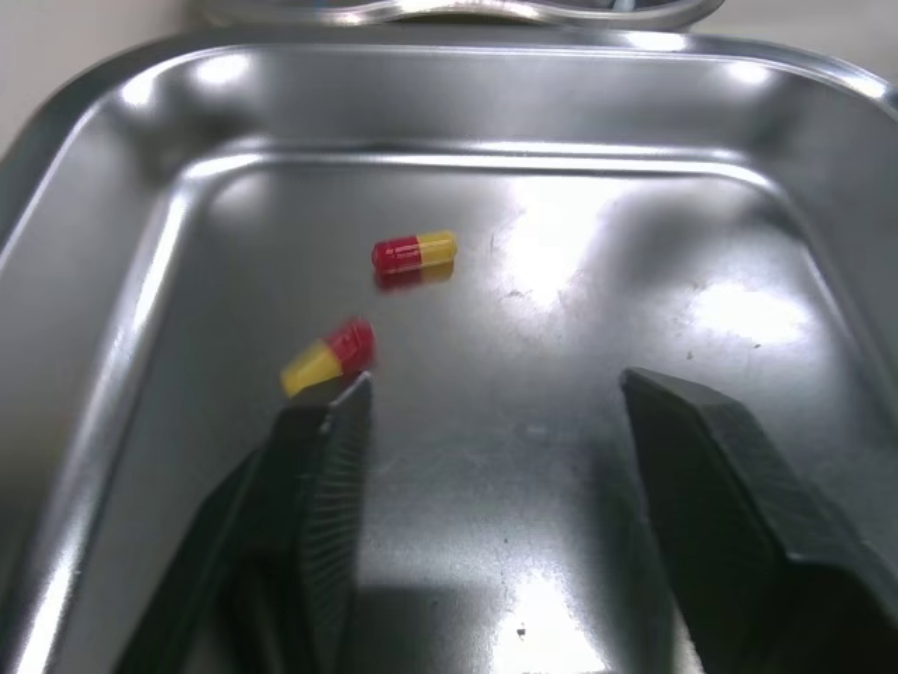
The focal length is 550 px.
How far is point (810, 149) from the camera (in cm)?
14.0
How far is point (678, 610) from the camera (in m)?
0.085
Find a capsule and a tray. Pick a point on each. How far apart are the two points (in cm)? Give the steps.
Capsule: at (407, 253), depth ≈ 12.5 cm
Tray: at (671, 204), depth ≈ 14.3 cm
Gap across the image ≈ 6.9 cm
Depth gap = 14.3 - 12.5 = 1.8 cm
Distance = sqrt(gap across the image^2 + depth gap^2) = sqrt(6.9^2 + 1.8^2) = 7.1 cm
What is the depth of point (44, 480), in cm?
9.0
